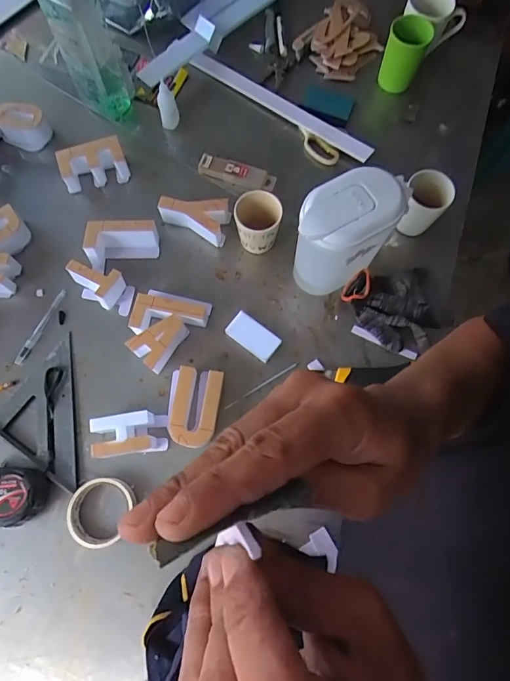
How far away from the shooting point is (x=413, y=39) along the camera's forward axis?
796 millimetres

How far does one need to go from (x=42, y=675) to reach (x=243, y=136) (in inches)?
36.33

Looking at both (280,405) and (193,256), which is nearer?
(280,405)

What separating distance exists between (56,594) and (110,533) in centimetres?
10.1

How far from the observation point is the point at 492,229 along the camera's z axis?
1525 millimetres

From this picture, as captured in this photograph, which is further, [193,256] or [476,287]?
[476,287]

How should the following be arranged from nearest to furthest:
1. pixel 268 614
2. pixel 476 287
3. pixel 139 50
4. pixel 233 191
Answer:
pixel 268 614, pixel 233 191, pixel 139 50, pixel 476 287

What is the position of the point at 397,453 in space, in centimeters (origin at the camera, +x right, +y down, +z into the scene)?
(6.2, 4.9, 18.4)

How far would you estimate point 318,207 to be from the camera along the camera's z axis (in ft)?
1.758

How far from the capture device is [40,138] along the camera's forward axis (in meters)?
0.800

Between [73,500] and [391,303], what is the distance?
0.567 m

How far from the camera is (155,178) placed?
32.27 inches

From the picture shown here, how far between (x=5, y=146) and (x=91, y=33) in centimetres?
27.6

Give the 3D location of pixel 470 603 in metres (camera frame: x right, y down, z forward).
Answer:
(0.132, 0.161, 0.257)

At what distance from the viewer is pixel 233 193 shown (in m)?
0.788

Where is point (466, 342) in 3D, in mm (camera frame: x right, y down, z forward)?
(172, 2, 341)

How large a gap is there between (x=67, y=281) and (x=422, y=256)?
0.614 m

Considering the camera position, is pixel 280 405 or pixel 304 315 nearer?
pixel 280 405

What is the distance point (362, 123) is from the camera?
31.72 inches

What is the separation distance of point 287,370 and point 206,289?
0.193 metres

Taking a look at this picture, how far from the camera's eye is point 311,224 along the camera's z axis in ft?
1.737

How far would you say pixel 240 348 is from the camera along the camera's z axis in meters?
0.682

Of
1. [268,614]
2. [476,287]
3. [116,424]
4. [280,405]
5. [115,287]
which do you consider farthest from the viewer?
[476,287]
